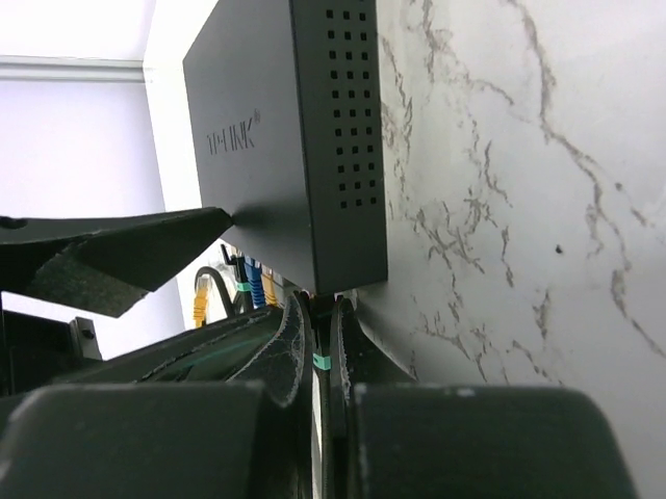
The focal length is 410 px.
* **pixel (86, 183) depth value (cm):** 67.8
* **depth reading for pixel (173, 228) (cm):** 17.5
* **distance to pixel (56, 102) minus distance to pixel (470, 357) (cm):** 54.3
